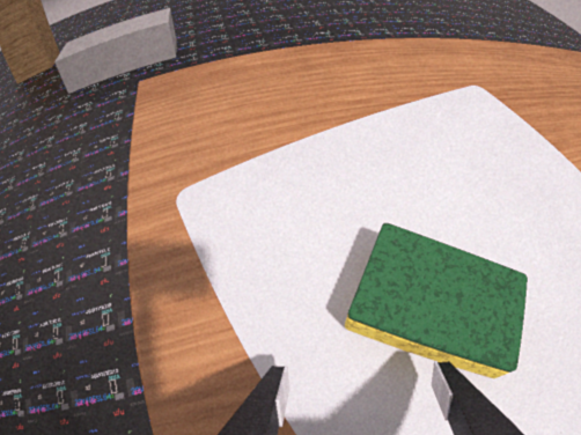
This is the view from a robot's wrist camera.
distance left right from fingers to the spot at (332, 263)?
Left: 0.6 inches.
What would it take, sideways and vertically, for the arm to point at the sponge near (440, 303)?
Right: 1.8 inches; up: 1.2 inches.
distance gripper fingertips→the spot at (376, 148)?
7.5 inches.
